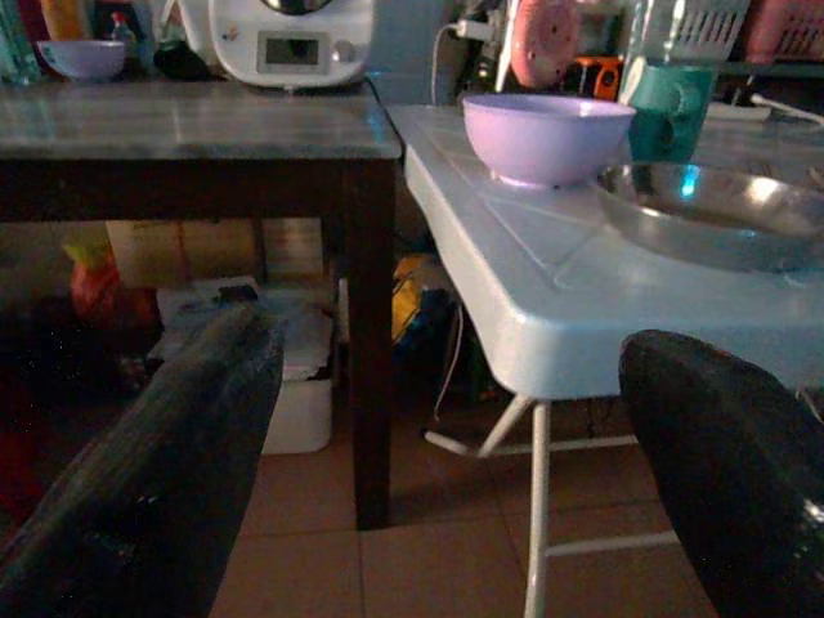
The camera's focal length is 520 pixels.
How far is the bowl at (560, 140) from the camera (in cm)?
42.1
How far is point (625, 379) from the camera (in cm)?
10.1
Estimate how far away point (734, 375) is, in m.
0.08
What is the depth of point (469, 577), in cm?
88.3
